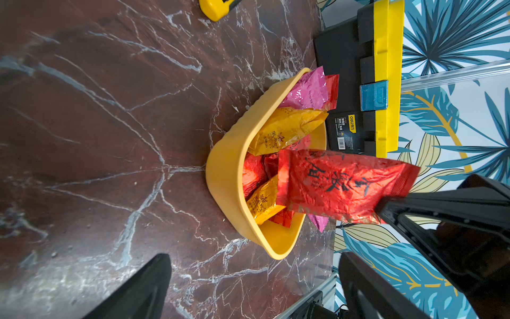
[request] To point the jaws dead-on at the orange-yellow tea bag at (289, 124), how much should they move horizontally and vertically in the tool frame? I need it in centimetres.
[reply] 3.8 centimetres to the right and 3.2 centimetres up
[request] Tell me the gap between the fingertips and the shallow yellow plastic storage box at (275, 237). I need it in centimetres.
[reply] 15.7 centimetres
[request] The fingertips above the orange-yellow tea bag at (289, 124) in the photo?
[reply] no
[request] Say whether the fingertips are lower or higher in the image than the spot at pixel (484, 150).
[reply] lower
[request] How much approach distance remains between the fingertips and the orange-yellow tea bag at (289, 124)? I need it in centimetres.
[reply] 12.6 centimetres
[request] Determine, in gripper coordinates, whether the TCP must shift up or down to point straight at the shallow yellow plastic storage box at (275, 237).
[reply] down
